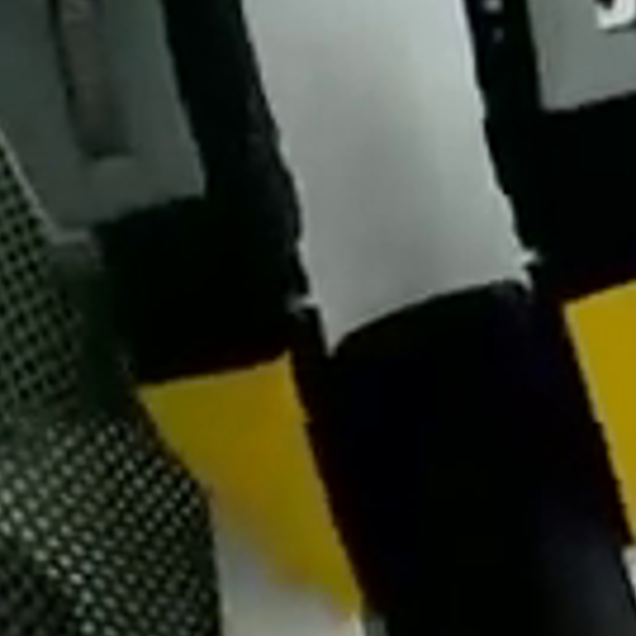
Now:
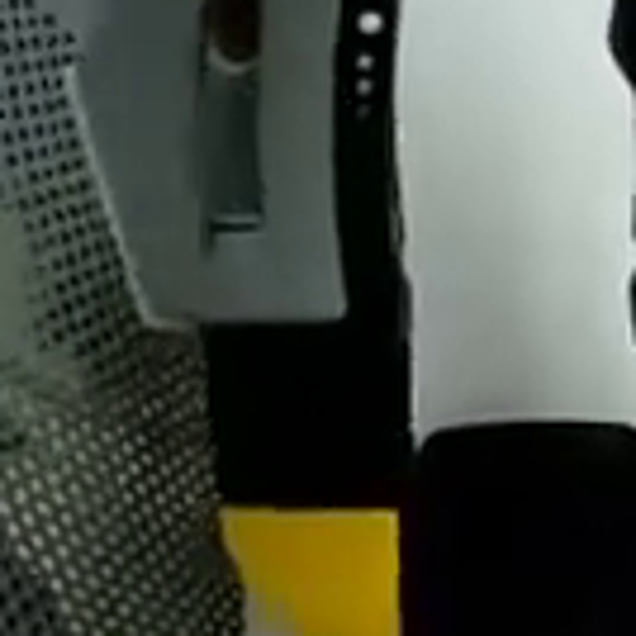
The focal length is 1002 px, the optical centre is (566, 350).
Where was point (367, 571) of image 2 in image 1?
[274, 420]
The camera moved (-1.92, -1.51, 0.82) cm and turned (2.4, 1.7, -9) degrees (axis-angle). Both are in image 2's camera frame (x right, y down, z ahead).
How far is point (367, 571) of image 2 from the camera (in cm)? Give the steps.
Same point in image 1: (274, 420)
Lens distortion: too large to triangulate
Depth by eye: about 11.2 cm
